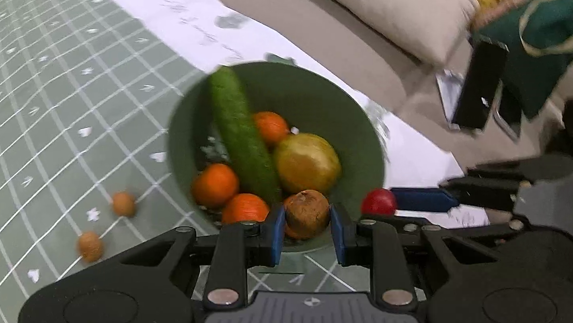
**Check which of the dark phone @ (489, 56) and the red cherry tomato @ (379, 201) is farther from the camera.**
I think the dark phone.

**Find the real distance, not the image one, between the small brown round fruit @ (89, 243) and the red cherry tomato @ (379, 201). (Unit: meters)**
It's about 0.248 m.

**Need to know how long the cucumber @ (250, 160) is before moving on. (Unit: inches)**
5.1 in, roughly.

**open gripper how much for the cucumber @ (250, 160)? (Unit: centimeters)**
Around 3.3 cm, I'd say.

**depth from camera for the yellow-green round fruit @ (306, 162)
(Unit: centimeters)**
Roughly 27.2 cm from the viewpoint.

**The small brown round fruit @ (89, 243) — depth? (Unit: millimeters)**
That's 197 mm.

